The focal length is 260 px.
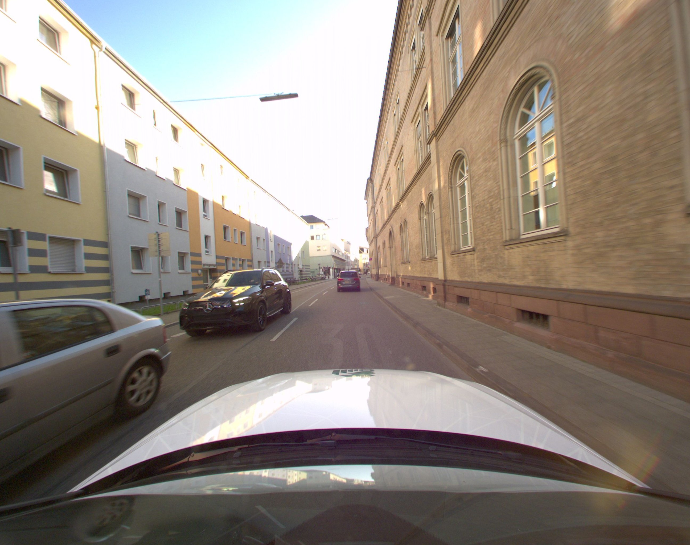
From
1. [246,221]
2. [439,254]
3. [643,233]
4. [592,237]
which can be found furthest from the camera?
[246,221]

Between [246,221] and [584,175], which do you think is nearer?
[584,175]

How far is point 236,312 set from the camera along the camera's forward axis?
6313 millimetres

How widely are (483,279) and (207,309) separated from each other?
6.73 meters

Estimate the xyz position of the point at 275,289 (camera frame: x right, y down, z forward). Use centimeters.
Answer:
(-247, 60, 854)

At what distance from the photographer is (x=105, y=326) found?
289 cm

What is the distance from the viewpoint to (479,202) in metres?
6.32

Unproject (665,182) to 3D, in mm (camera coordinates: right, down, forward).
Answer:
(3153, -870, 2581)

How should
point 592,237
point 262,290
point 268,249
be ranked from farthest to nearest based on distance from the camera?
point 268,249, point 262,290, point 592,237

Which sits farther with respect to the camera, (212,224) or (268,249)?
(268,249)

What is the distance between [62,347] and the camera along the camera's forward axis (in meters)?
2.24

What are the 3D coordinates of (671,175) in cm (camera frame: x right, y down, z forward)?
(315, -92, 253)

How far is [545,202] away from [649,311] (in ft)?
8.07

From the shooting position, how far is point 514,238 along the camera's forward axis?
204 inches

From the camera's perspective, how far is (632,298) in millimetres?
2946

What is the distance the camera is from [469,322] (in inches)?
244

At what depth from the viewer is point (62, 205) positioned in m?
9.75

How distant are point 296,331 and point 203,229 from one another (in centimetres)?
1642

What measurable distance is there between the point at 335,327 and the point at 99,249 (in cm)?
1147

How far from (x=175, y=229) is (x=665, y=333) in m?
19.7

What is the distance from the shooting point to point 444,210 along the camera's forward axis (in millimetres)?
8617

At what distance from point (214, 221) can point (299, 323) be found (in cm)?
1699
